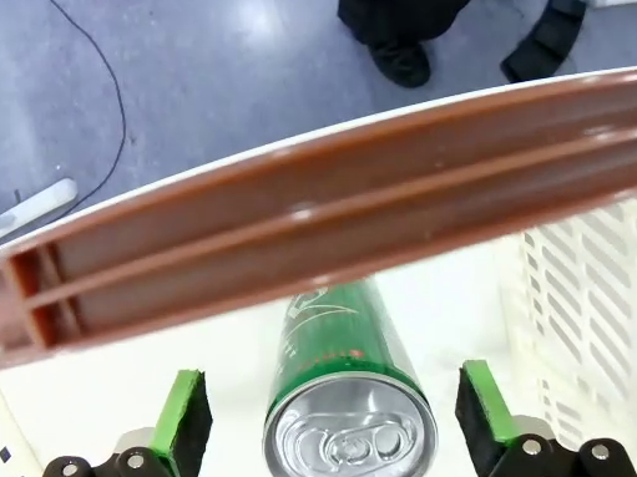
Is it the point at (181, 85) or the point at (451, 401) that's farther from the camera? Answer in JSON. -> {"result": "point at (181, 85)"}
The point at (222, 330) or the point at (312, 437): which one is farther away from the camera? Answer in JSON. -> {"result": "point at (222, 330)"}
checking depth order, the point at (382, 397) or the point at (317, 84) nearer the camera? Answer in JSON. -> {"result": "point at (382, 397)"}
what is distance of the point at (337, 461) to the camera
Give it in centimetres. Answer in JSON. -> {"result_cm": 12.4}
Measure how far the point at (451, 401) and the point at (222, 330) are from each other. Give it in centimetres. Answer in JSON. -> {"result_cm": 14.7}
